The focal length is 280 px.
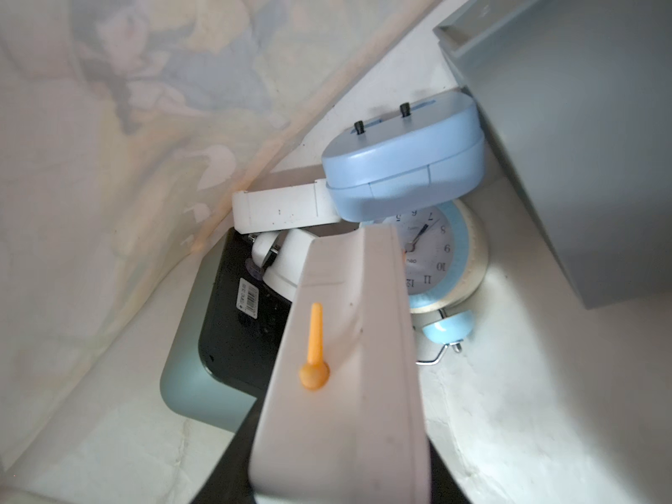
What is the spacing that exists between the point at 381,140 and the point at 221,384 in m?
0.153

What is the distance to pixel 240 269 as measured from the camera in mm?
217

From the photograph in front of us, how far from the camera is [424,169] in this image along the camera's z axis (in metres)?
0.144

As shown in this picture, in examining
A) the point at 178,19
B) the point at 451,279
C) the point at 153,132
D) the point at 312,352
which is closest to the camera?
the point at 312,352

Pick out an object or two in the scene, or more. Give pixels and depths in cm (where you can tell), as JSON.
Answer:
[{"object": "grey clock", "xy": [602, 153], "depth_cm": 9.1}, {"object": "white alarm clock", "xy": [345, 348]}, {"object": "pale blue rectangular clock", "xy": [402, 161], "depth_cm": 14.3}, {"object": "round blue bell clock", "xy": [437, 257], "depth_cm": 18.2}]

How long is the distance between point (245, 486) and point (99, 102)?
0.429 feet

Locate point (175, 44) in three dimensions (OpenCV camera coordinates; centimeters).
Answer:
(-6.3, -7.6, 10.9)

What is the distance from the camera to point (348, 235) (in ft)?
0.382

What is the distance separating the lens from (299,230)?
21.6 cm

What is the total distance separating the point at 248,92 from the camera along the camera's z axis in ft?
0.518

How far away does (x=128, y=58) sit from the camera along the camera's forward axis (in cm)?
10.1

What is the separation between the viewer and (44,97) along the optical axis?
8.9 cm

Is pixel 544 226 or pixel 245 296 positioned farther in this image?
pixel 245 296

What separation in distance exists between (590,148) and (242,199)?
19.4 cm

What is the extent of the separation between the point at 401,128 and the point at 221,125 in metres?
0.104

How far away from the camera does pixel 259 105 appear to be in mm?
171

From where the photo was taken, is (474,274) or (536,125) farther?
(474,274)

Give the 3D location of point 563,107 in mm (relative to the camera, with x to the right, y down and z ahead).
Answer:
(68, -40, 88)
